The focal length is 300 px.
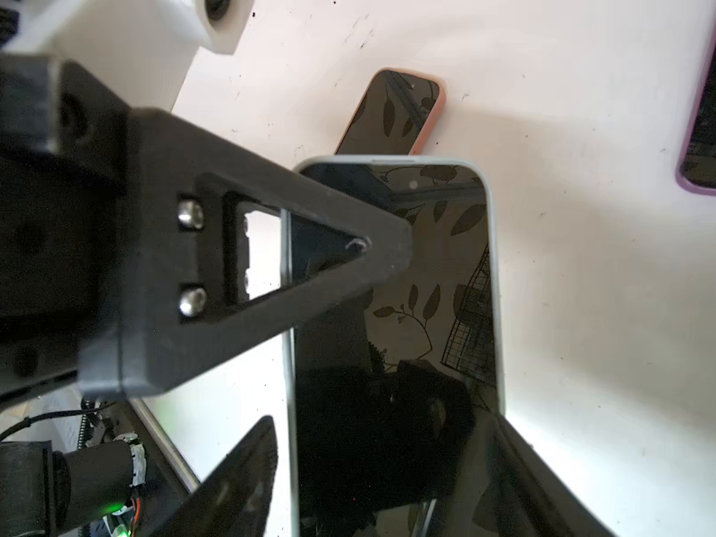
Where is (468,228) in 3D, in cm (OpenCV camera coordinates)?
(4.1, -1.4, 10.7)

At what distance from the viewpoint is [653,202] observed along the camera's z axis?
0.159 m

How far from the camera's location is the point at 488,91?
219mm

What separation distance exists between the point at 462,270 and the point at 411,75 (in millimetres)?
206

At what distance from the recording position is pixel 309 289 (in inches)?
3.54

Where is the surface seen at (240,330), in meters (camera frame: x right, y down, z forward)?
(-0.031, 0.015, 0.083)

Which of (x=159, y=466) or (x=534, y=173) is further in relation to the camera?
(x=159, y=466)

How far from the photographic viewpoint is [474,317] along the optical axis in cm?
10.5

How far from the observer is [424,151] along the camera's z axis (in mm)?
240

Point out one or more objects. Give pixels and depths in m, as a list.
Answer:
- phone [428,279]: 0.106 m

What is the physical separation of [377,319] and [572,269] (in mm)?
142

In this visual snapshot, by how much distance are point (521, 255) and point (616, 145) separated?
0.084 metres

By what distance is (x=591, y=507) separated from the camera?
0.153 metres

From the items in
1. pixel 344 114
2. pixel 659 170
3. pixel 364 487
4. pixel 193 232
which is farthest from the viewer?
pixel 344 114

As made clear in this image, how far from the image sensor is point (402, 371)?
10.6cm

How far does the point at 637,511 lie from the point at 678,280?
0.114 metres

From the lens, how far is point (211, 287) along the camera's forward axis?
0.274ft

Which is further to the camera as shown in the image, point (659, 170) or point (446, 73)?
point (446, 73)
